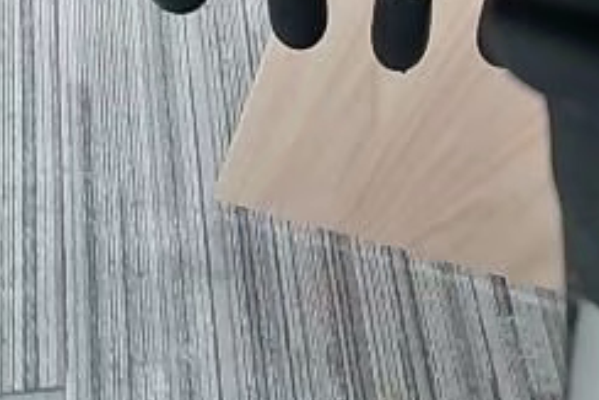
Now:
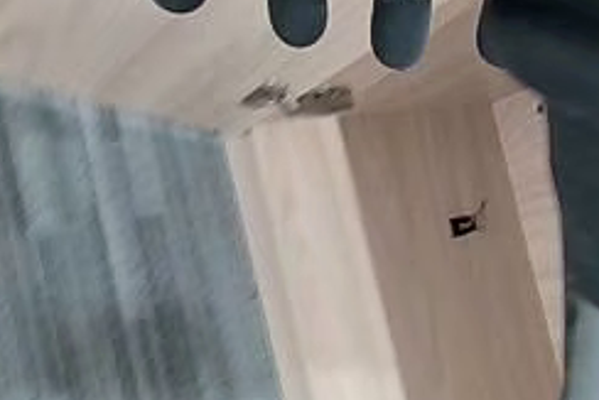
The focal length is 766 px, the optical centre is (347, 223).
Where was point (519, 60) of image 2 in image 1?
on the gripper
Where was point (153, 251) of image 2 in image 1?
out of view
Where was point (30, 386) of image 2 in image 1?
out of view
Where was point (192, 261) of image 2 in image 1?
out of view
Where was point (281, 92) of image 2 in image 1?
out of view
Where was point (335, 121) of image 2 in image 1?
out of view
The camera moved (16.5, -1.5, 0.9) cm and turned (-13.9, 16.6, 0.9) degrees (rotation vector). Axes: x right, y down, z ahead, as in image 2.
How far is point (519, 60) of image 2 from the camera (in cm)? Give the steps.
Same point in image 1: it moves with the camera, so can't triangulate
Depth ~ 6.3 cm
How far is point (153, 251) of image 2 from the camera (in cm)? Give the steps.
Same point in image 1: out of view, so can't triangulate
Depth ~ 74.8 cm
